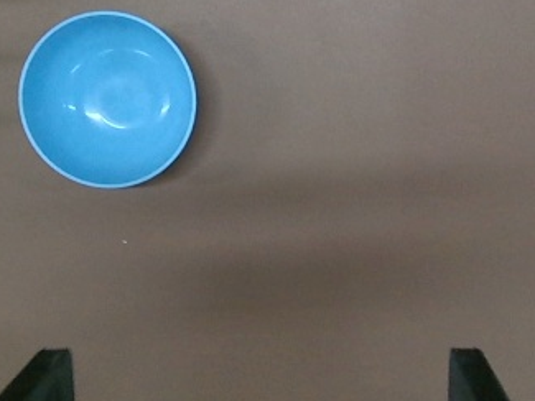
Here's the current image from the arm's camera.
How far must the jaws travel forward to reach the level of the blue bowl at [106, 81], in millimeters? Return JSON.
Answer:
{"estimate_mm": 357}
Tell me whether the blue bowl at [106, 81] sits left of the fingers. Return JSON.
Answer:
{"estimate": true}
